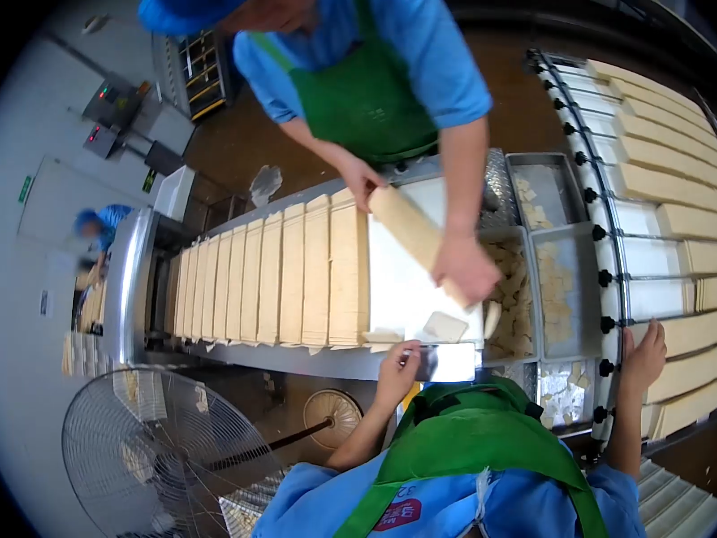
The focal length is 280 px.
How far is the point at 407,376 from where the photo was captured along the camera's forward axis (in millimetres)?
431

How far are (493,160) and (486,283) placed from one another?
4.326 ft

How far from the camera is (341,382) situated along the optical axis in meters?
1.620

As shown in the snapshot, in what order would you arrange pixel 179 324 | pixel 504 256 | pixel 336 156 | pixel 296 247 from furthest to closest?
pixel 504 256 → pixel 179 324 → pixel 296 247 → pixel 336 156

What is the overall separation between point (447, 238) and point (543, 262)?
1129 mm

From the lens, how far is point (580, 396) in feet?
3.375

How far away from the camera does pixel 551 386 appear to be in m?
1.101

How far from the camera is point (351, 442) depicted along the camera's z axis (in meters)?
0.388

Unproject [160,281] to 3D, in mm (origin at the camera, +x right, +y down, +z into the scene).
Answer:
(-1046, 55, 1176)

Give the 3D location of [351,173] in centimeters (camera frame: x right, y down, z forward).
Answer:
(-1.7, -22.1, 60.8)

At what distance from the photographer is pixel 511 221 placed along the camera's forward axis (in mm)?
1311

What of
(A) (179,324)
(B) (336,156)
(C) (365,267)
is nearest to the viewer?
(B) (336,156)

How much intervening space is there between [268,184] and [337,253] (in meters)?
1.985

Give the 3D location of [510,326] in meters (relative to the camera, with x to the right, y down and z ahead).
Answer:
(0.720, 0.269, 1.147)

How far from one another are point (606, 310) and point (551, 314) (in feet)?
3.029

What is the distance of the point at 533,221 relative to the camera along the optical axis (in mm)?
1293

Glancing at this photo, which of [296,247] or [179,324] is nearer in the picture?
[296,247]

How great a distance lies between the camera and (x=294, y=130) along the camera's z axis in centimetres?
61.8

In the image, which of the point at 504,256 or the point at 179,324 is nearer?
the point at 179,324

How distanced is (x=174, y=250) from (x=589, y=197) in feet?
5.699

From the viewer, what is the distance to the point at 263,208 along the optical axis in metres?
0.946

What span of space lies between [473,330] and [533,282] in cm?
84.4
